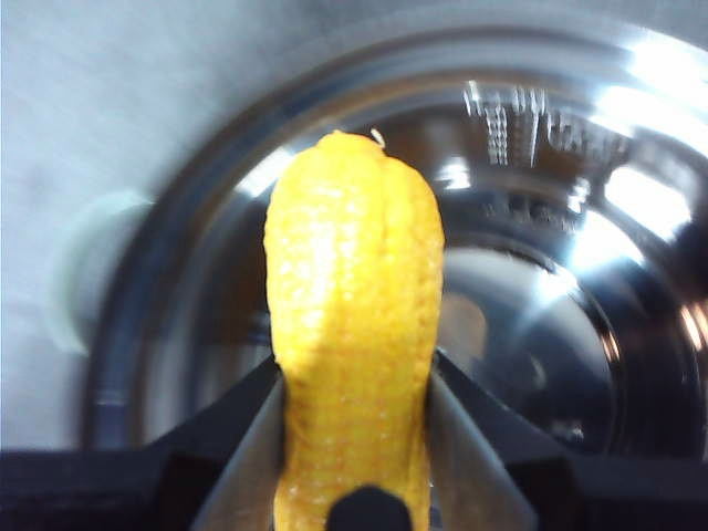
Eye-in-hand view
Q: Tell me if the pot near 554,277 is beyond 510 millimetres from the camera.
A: Nope.
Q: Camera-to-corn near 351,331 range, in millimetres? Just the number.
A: 103
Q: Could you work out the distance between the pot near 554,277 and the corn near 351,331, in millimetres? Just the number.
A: 174
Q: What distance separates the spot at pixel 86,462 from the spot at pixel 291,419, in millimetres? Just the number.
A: 58
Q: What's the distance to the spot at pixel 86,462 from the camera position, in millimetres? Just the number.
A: 57
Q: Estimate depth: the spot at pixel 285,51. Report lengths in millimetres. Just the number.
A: 344
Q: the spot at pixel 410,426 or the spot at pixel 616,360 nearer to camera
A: spot at pixel 410,426
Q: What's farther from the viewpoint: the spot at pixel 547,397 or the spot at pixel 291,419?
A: spot at pixel 547,397
